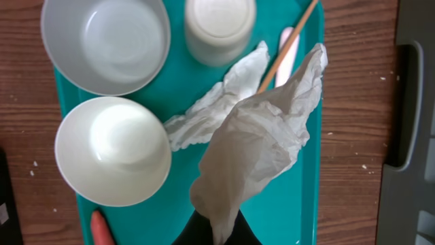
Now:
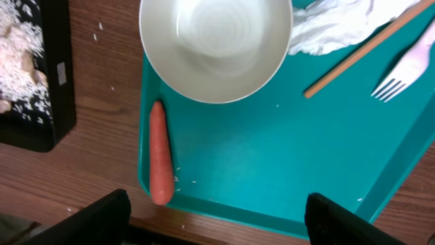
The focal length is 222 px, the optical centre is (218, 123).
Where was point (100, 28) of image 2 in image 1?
[35, 165]
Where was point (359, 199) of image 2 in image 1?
[298, 242]
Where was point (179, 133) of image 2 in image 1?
[122, 231]
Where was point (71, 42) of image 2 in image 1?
[11, 182]
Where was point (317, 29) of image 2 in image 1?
[196, 126]
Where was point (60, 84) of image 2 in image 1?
[2, 222]
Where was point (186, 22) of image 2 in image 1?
[104, 144]
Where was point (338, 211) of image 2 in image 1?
on the gripper
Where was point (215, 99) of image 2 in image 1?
[132, 200]
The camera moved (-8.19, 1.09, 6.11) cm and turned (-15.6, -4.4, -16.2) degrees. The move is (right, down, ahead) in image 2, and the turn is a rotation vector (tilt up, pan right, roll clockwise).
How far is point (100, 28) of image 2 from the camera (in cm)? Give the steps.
Same point in image 1: (35, 165)
Lens distortion: small
Without the rotation = (35, 165) rotated by (15.6, 4.4, 16.2) degrees = (63, 56)
Parallax in x = 63 - 100 = -37 px
Pixels from centre = 63 - 218 = -155 px
Depth = (focal length * move right - pixels from centre * move ahead) / parallax = (222 * (-8.19) - (-155) * 6.11) / (-37) = (-1818.18 - (-947.05)) / (-37) = -871.13 / (-37) = 23.5 cm
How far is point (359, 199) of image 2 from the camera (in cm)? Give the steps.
Same point in image 1: (298, 242)
Lens distortion: small
Without the rotation = (298, 242) rotated by (15.6, 4.4, 16.2) degrees = (282, 193)
Parallax in x = 282 - 359 = -77 px
Pixels from centre = 282 - 218 = 64 px
Depth = (focal length * move right - pixels from centre * move ahead) / parallax = (222 * (-8.19) - 64 * 6.11) / (-77) = (-1818.18 - 391.04) / (-77) = -2209.22 / (-77) = 28.7 cm
